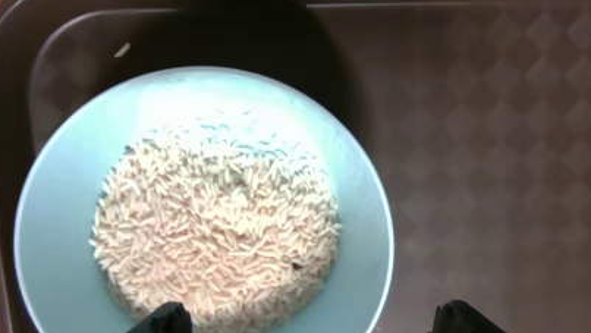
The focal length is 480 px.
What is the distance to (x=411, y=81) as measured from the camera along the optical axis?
19.5cm

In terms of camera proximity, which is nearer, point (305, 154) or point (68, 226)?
point (68, 226)

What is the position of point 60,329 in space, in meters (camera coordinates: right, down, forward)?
(-0.079, 0.055, 0.164)

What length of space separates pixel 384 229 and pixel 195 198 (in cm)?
7.4

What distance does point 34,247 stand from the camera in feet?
0.523

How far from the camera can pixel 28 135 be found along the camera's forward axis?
19.2 centimetres

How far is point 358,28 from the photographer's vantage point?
190mm

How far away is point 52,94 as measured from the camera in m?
0.190

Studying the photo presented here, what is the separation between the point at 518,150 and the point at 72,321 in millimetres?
188

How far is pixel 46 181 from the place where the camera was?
0.510ft

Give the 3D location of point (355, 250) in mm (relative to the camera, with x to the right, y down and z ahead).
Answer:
(24, 32, 185)

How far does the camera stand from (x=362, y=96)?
0.641 feet

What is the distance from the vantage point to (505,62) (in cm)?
19.5

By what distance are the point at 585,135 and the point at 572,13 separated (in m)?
0.052

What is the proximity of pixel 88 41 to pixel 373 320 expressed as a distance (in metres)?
0.150

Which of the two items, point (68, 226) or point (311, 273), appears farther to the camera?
point (311, 273)

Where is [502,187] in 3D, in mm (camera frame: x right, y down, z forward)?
(90, 9, 205)

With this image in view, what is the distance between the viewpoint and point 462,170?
203 mm

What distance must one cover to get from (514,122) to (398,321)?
0.102 m
